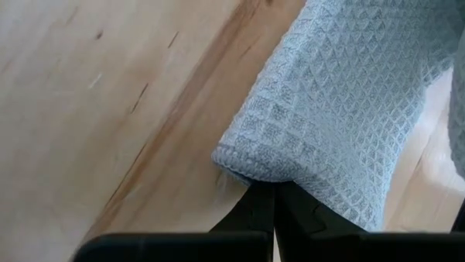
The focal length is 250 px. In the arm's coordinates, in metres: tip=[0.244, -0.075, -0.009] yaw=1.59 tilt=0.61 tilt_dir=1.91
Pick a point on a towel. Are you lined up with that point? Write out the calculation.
Towel: at (260, 172)
Spot straight below the gripper: (268, 184)
Error right in the picture ~ -0.015 m
Error up in the picture ~ 0.011 m
Picture right, in the arm's axes = (cos(yaw), sin(yaw)) = (cos(1.59), sin(1.59)) = (-0.019, 1.000)
Picture up, in the arm's axes = (-sin(yaw), cos(yaw)) = (-1.000, -0.019)
Move = error right * picture right + error up * picture up = -0.015 * (-0.019, 1.000) + 0.011 * (-1.000, -0.019) = (-0.011, -0.015) m
Goal = tip + move = (0.244, -0.075) + (-0.011, -0.015) = (0.233, -0.090) m
Distance to move = sqrt((-0.011)**2 + (-0.015)**2) = 0.019 m
Lined up (within 0.02 m)? 0.019 < 0.02, so yes
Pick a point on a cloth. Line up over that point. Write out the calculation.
Cloth: at (348, 92)
Spot straight below the gripper: (268, 184)
Error right in the picture ~ 0.038 m
Error up in the picture ~ 0.040 m
Picture right, in the arm's axes = (cos(yaw), sin(yaw)) = (cos(1.59), sin(1.59)) = (-0.019, 1.000)
Picture up, in the arm's axes = (-sin(yaw), cos(yaw)) = (-1.000, -0.019)
Move = error right * picture right + error up * picture up = 0.038 * (-0.019, 1.000) + 0.040 * (-1.000, -0.019) = (-0.041, 0.037) m
Goal = tip + move = (0.244, -0.075) + (-0.041, 0.037) = (0.203, -0.038) m
Distance to move = sqrt((-0.041)**2 + 0.037**2) = 0.055 m
Already lined up (within 0.02 m)? 0.055 >= 0.02, so no
